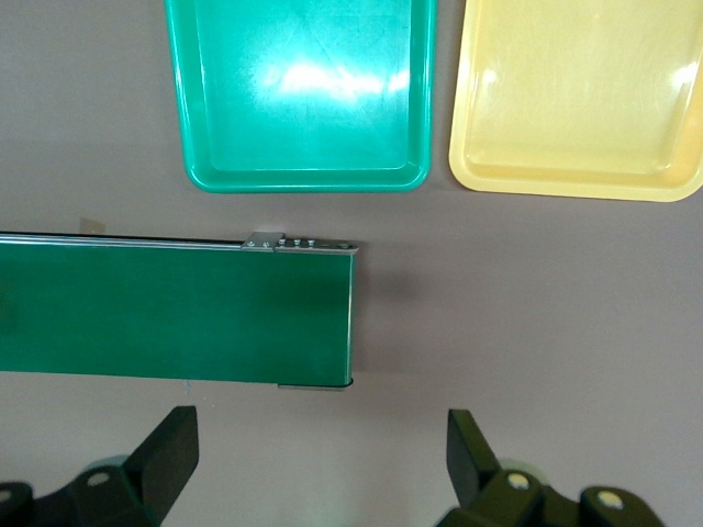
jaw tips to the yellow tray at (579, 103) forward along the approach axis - 28.8 centimetres.
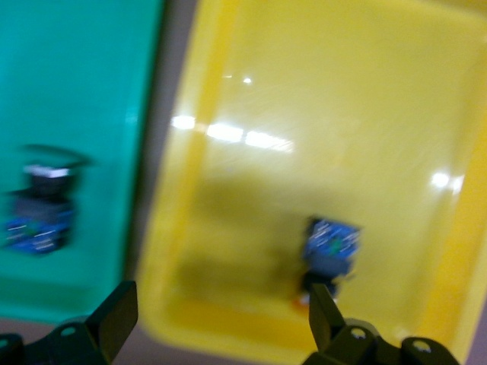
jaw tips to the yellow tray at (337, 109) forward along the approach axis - 9.0 centimetres.
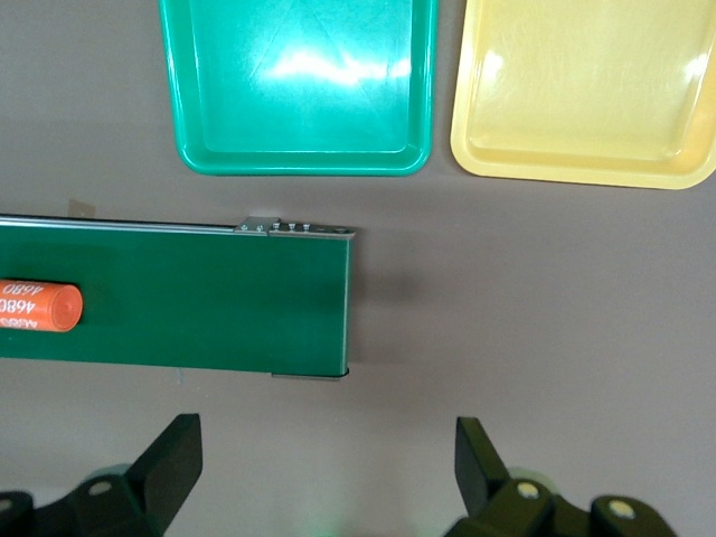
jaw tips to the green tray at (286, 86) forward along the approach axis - 29.2 centimetres.
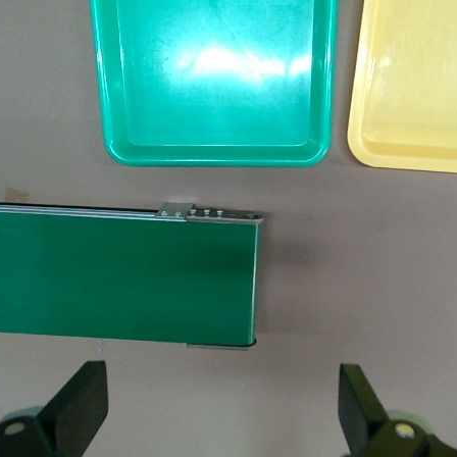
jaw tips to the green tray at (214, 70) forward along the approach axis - 29.9 centimetres.
